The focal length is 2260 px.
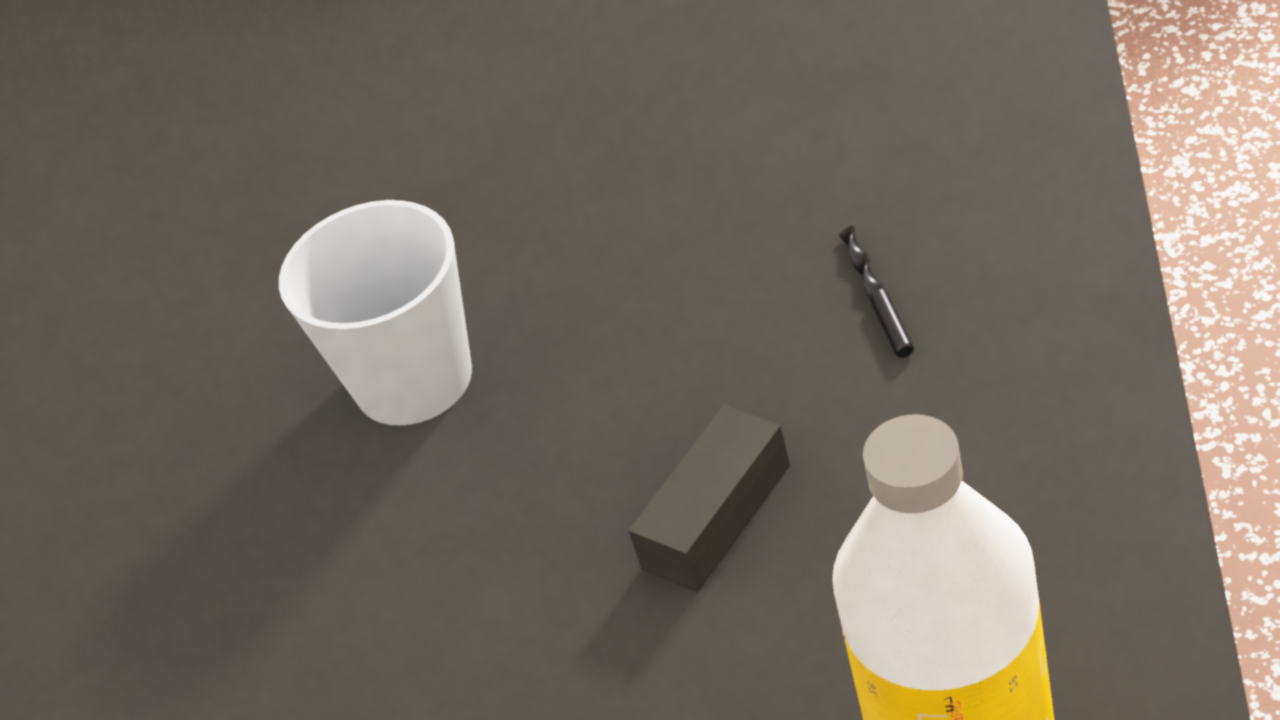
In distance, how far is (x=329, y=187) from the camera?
1186 millimetres

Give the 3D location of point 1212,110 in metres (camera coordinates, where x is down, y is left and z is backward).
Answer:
(-0.256, -0.588, -2.325)

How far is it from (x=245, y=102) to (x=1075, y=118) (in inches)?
17.92

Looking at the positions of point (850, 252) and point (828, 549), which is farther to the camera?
point (850, 252)

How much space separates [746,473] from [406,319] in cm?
16.6

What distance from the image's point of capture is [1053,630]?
2.964 feet

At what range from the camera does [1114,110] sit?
1.104 meters

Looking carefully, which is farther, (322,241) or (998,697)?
(322,241)

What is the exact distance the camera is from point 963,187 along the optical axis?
3.570ft

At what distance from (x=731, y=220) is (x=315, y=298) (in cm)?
20.7

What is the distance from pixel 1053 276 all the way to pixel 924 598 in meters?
0.344

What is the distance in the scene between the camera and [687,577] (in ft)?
3.111

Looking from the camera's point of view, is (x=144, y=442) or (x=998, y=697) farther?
(x=144, y=442)

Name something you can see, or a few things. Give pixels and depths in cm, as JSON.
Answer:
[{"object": "bottle", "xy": [938, 590], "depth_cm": 72.5}]

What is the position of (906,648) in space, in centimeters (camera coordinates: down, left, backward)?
(9.4, -8.7, -73.5)

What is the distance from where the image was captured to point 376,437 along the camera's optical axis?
3.457 ft

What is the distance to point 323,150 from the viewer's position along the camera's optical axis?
1.208 metres

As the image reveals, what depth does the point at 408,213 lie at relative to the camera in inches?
41.03
